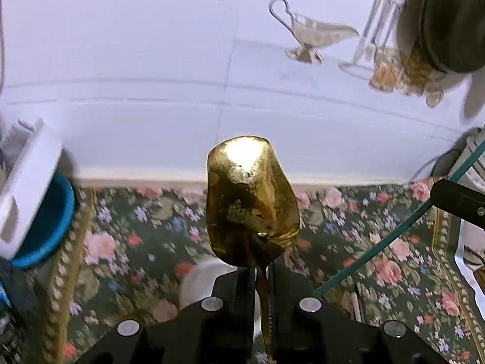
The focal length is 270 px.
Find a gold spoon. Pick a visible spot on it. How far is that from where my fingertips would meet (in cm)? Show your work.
Where the fingertips would meet: at (262, 253), depth ≈ 13.1 cm
Gold spoon: at (251, 203), depth ≈ 8.6 cm
Ahead = object depth - fingertip depth = 8.6 - 13.1 = -4.5 cm
Right of the fingertips ≈ -0.3 cm
Down from the fingertips ≈ -2.8 cm
Distance = √(ahead² + right² + down²) = √((-4.5)² + (-0.3)² + (-2.8)²) = 5.3 cm
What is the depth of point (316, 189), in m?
0.504
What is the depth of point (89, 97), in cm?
30.4
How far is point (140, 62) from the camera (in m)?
0.294
